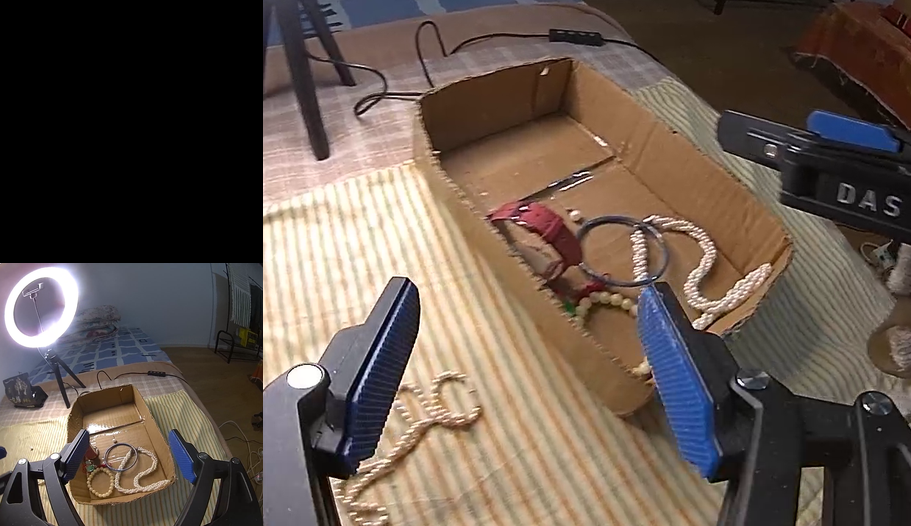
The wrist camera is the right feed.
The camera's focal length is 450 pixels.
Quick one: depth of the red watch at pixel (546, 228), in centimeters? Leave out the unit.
26.6
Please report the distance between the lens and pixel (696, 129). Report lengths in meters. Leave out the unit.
0.454
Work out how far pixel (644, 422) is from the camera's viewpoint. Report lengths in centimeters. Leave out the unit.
27.1
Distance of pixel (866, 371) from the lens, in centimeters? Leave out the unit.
32.8
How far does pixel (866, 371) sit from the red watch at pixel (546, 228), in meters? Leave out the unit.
0.296
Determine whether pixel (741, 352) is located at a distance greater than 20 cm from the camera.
Yep.
